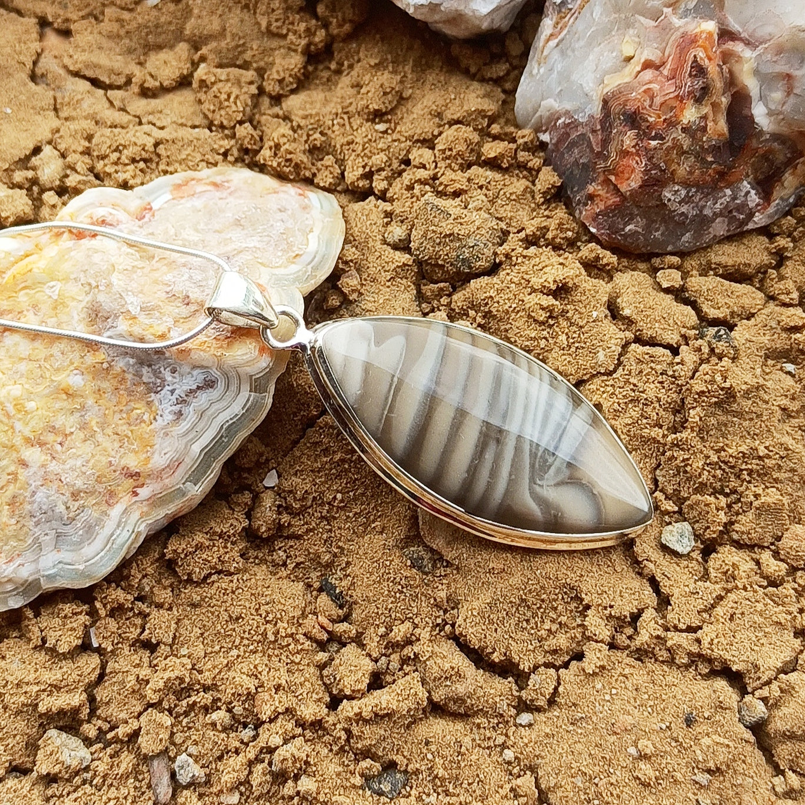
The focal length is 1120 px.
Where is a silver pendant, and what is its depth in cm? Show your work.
Pixel: (475, 431)
Endpoints: (279, 312), (649, 522)
Span in the image = sqrt((649 - 279)^2 + (522 - 312)^2) = 425 px
Actual span ≈ 5.0 cm
Depth = focal length * actual span / span in the image = 1120 * 5.0 / 425 = 13.2 cm
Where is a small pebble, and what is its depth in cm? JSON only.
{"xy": [61, 754], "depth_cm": 12.5}
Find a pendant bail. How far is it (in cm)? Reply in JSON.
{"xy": [240, 303], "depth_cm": 12.8}
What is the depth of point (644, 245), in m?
0.141
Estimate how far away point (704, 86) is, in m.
0.130
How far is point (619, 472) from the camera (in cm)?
13.2
